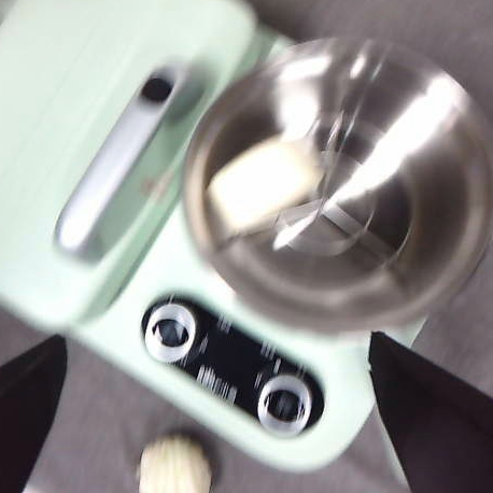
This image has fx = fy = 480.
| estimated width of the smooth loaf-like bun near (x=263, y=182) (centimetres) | 4 |
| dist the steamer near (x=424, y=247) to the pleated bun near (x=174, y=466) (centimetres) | 23 |
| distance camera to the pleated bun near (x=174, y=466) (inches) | 14 |
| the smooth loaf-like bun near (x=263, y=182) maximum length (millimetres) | 62 |
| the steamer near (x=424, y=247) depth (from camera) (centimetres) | 25 |
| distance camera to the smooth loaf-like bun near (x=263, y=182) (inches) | 10 |
